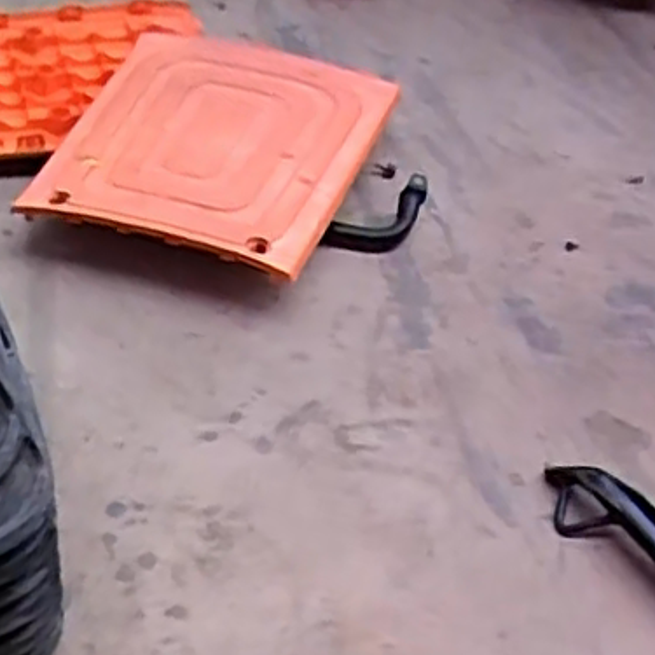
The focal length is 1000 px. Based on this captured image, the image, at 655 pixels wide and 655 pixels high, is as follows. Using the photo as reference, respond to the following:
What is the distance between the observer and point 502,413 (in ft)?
2.494

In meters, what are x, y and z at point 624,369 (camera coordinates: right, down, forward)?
(0.234, 0.033, 0.810)

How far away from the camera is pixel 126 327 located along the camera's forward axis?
76.9 cm

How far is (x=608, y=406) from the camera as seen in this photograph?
77.9 centimetres

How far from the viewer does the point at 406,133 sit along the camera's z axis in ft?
3.376

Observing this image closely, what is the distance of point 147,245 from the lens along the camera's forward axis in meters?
0.778

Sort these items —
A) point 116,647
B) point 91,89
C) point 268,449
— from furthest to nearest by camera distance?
point 91,89, point 268,449, point 116,647

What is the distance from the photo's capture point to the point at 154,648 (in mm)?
580

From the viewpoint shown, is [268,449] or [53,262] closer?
[268,449]

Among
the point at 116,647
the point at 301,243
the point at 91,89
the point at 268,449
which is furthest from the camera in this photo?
the point at 91,89

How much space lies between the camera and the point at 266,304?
796mm

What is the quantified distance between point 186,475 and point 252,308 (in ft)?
0.559

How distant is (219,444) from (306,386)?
0.086 meters

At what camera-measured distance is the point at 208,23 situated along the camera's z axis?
46.53 inches

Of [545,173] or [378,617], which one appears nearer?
[378,617]

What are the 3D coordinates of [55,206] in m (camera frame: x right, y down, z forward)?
(-0.215, -0.095, 0.775)

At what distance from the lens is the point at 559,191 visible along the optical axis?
1.012 m

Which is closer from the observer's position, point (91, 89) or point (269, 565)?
point (269, 565)

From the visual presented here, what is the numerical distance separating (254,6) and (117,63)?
0.205 metres

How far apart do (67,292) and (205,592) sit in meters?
0.286

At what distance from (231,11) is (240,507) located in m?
0.687

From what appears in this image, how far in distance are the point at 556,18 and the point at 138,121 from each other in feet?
2.010

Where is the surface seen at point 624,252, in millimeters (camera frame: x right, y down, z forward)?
(275, -70, 945)
